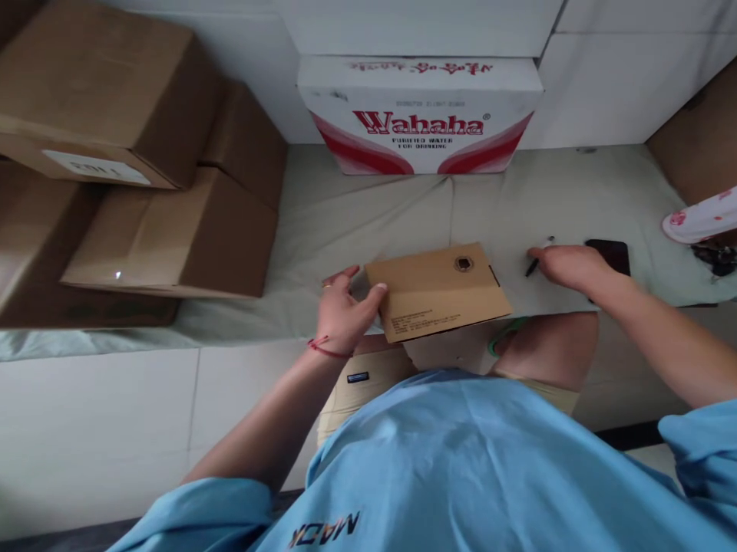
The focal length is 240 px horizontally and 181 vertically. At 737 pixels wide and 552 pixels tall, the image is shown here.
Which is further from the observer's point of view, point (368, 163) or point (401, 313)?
point (368, 163)

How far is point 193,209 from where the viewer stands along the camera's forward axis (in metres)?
0.368

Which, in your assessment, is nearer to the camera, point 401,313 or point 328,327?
point 328,327

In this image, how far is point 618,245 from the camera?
351 mm

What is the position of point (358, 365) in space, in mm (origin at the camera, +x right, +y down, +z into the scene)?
(-14, 210, 458)

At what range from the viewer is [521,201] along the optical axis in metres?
0.427

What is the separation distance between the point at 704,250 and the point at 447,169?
1.844ft

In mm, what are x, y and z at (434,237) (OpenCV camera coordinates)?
(122, -97, 446)

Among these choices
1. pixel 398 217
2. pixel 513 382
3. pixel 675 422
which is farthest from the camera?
pixel 398 217

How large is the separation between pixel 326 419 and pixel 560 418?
38.3 centimetres

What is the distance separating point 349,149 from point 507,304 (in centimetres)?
43.4

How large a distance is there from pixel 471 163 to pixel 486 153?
37mm

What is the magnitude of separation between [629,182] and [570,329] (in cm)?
46.7

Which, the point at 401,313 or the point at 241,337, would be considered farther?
the point at 241,337

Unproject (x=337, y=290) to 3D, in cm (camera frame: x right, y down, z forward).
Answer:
(-3.5, 2.5, 33.3)

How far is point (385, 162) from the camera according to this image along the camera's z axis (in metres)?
0.471

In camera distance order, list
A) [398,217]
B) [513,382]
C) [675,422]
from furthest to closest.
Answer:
[398,217], [513,382], [675,422]

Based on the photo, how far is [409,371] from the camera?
51.0 centimetres

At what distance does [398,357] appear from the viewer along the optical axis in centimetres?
51.7

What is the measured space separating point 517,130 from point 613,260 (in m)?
0.355

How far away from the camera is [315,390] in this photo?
301 millimetres

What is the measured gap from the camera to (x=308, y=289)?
0.471 meters

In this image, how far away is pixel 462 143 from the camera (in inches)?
15.47
